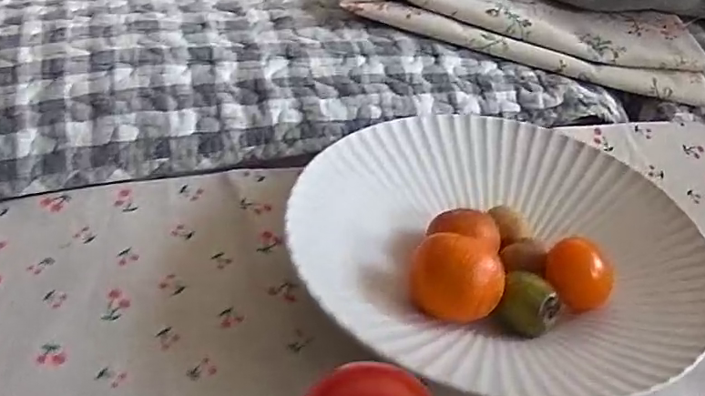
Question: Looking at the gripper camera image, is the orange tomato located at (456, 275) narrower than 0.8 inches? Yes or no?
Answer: No.

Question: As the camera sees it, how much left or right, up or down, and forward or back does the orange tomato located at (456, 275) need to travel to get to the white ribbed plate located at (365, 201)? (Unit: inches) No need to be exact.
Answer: 2 inches left, 1 inch up, 2 inches forward.

